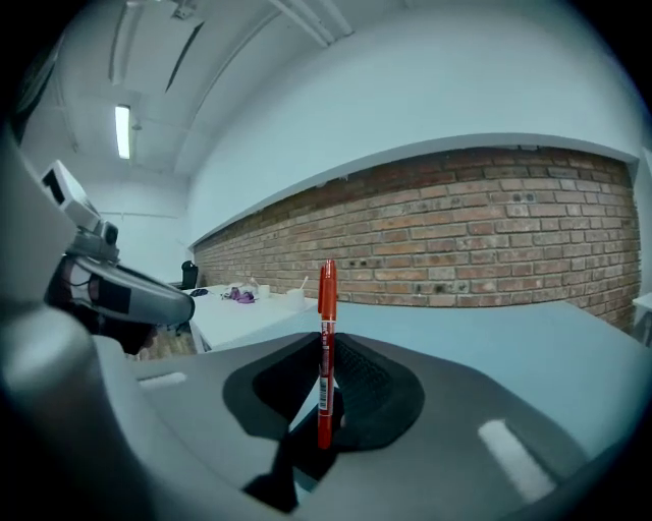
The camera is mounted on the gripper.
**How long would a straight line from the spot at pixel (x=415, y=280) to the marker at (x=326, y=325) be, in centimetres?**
59.9

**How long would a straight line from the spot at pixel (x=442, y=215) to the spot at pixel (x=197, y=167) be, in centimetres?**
365.3

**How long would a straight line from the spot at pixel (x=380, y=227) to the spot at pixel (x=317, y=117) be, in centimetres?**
69.1

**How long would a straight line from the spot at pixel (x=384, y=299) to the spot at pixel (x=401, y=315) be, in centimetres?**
14.0

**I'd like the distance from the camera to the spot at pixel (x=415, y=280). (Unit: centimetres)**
58.3

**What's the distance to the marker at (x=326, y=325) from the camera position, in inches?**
4.3

